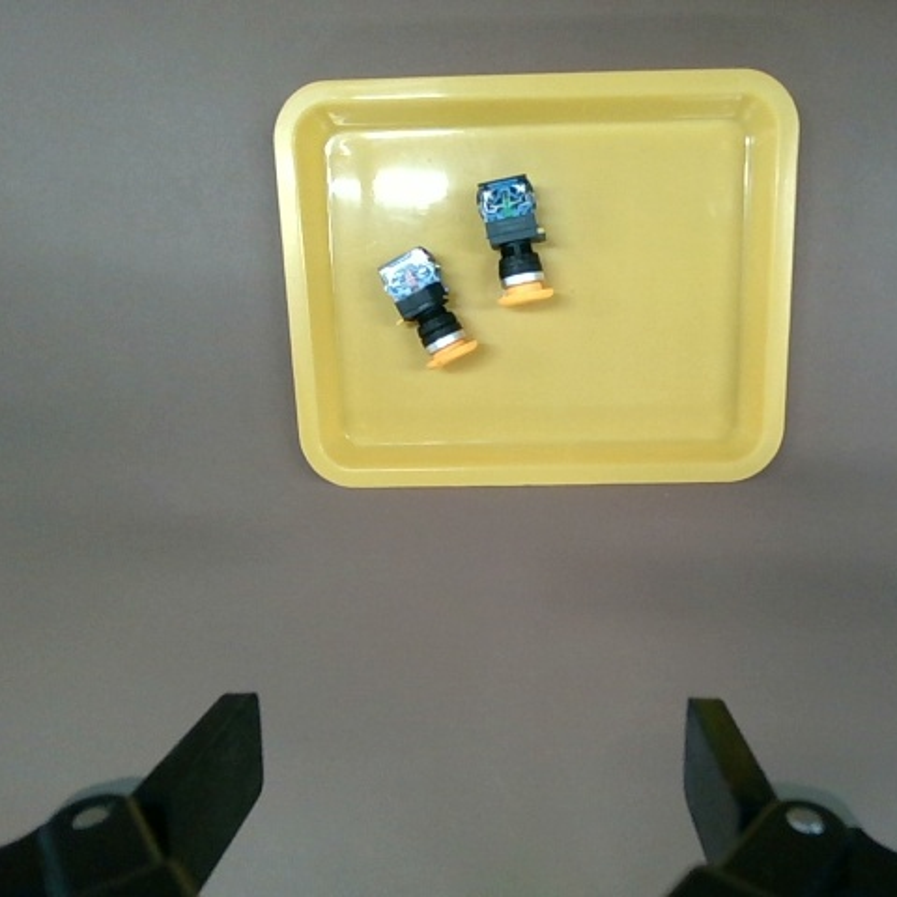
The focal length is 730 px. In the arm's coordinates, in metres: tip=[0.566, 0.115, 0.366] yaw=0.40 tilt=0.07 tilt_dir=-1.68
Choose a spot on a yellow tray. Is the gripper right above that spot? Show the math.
Yellow tray: pixel (542, 460)
Going straight down, the gripper lands at: (526, 442)
Offset right in the picture ≈ 0.012 m
Offset up in the picture ≈ -0.010 m
Picture right, in the arm's axes = (cos(yaw), sin(yaw)) = (cos(0.40), sin(0.40)) = (0.921, 0.389)
Picture up, in the arm's axes = (-sin(yaw), cos(yaw)) = (-0.389, 0.921)
Move = offset right * picture right + offset up * picture up = 0.012 * (0.921, 0.389) + (-0.010) * (-0.389, 0.921) = (0.015, -0.005) m
Goal = tip + move = (0.566, 0.115) + (0.015, -0.005) = (0.581, 0.110) m
Length of the move = sqrt(0.015^2 + (-0.005)^2) = 0.016 m
Lined up (within 0.02 m)? 0.016 < 0.02, so yes
